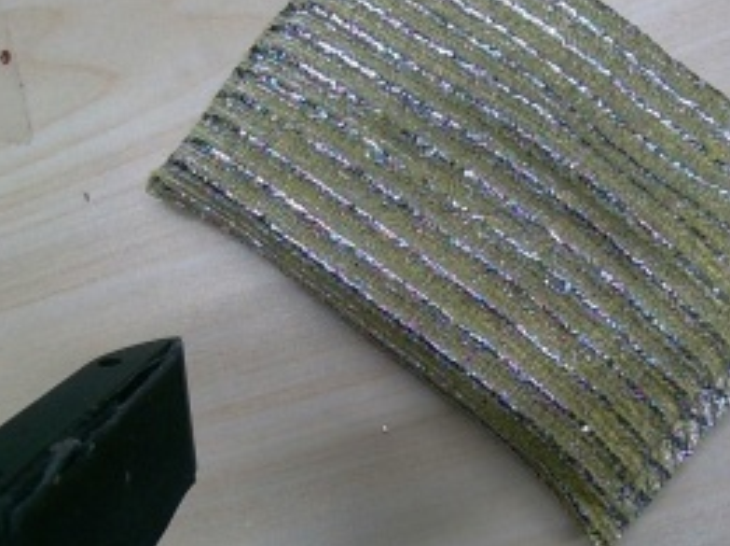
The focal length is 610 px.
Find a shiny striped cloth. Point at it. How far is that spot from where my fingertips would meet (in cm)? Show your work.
Where the fingertips would meet: at (482, 368), depth ≈ 11.4 cm
Shiny striped cloth: at (544, 214), depth ≈ 13.3 cm
Ahead = object depth - fingertip depth = 13.3 - 11.4 = 1.9 cm
Right of the fingertips ≈ 1.5 cm
Down from the fingertips ≈ -3.2 cm
Straight-line distance = √(ahead² + right² + down²) = √(1.9² + 1.5² + (-3.2)²) = 4.0 cm
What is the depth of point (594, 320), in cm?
12.9
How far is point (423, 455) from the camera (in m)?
0.136
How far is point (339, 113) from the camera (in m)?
0.139
